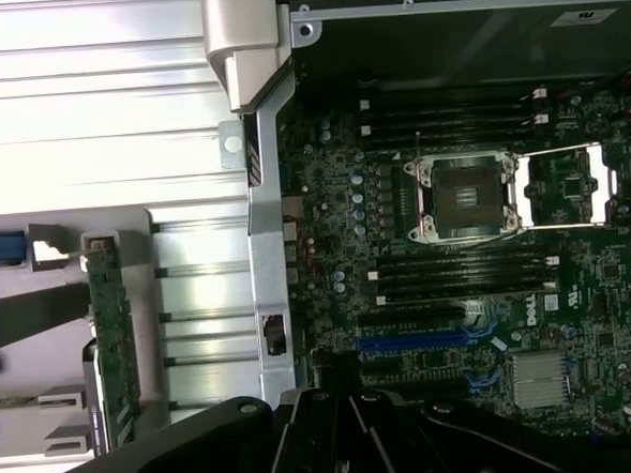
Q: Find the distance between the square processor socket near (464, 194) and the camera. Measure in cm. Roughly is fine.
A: about 35 centimetres
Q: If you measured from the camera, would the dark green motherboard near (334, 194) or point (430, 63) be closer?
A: point (430, 63)
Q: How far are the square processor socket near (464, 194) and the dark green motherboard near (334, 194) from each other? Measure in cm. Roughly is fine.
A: about 11 centimetres
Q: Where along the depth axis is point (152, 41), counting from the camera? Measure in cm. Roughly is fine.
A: about 36 centimetres
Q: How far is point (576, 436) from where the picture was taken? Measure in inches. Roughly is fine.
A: about 14 inches
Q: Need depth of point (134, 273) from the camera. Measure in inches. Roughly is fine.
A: about 14 inches
